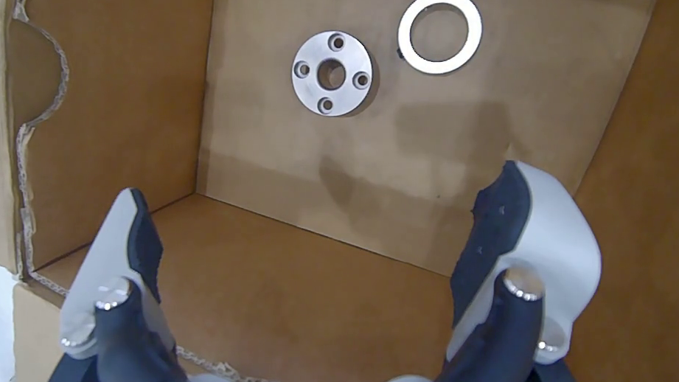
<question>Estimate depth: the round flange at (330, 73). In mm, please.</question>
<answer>About 257 mm.</answer>
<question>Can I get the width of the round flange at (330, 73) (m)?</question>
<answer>Looks like 0.058 m.</answer>
